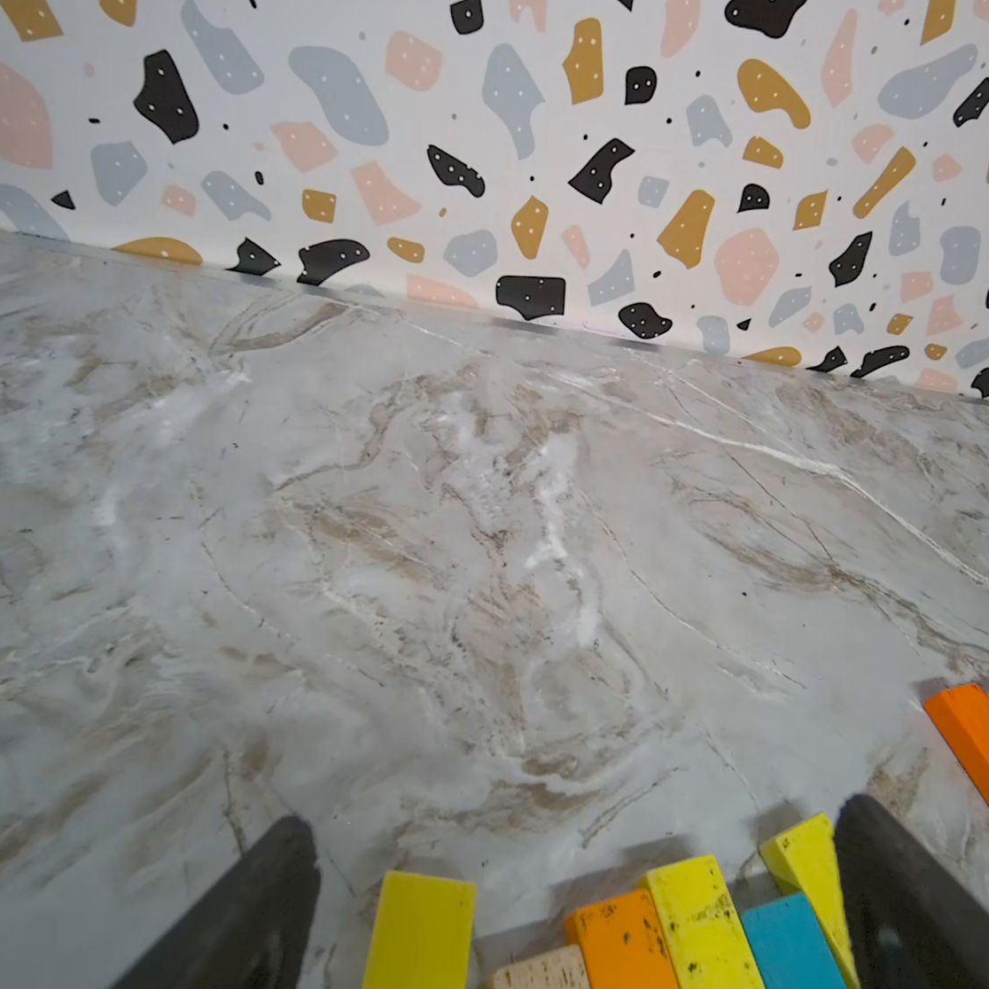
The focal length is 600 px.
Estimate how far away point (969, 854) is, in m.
0.266
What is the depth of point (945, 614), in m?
0.364
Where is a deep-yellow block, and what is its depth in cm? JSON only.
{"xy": [424, 915], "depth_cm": 18.4}
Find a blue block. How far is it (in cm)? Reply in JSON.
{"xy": [785, 934], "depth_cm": 20.8}
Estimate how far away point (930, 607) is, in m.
0.365
